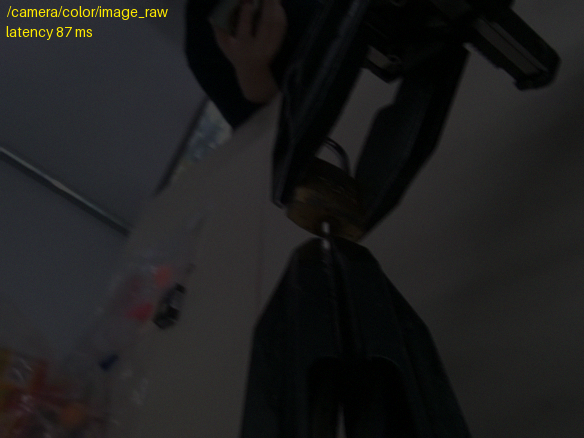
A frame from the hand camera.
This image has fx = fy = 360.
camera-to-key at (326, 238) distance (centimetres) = 9.8
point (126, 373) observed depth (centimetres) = 36.9
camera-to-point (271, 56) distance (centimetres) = 57.5
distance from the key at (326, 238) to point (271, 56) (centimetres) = 55.1
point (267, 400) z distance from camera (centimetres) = 5.5
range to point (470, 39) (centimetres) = 11.4
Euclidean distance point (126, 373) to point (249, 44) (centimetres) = 47.6
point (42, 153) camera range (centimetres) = 79.6
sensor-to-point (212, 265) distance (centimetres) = 41.0
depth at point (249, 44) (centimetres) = 54.6
